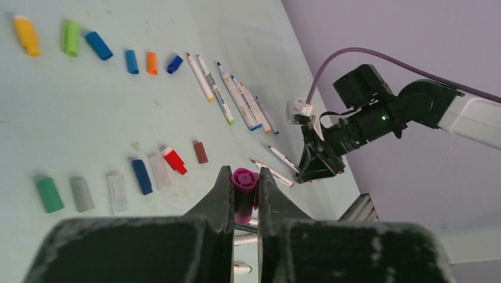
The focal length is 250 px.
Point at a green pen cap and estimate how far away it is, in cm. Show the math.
Position in the image: (46, 186)
Endpoints: (42, 179), (55, 210)
Span in pixels = √((55 − 42)² + (210 − 179)²) = 34 px
Real span ≈ 3.0 cm
Distance = focal length × real span ÷ span in pixels = 250 × 3.0 ÷ 34 = 22.1 cm
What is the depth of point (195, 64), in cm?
41.3
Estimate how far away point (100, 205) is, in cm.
25.6
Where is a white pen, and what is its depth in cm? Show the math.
Position in the image: (207, 73)
Endpoints: (197, 54), (233, 124)
Span in pixels = √((233 − 197)² + (124 − 54)²) = 79 px
Real span ≈ 13.2 cm
Distance = focal length × real span ÷ span in pixels = 250 × 13.2 ÷ 79 = 41.8 cm
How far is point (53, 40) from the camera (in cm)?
27.3
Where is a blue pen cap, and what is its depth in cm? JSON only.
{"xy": [94, 40], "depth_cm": 29.7}
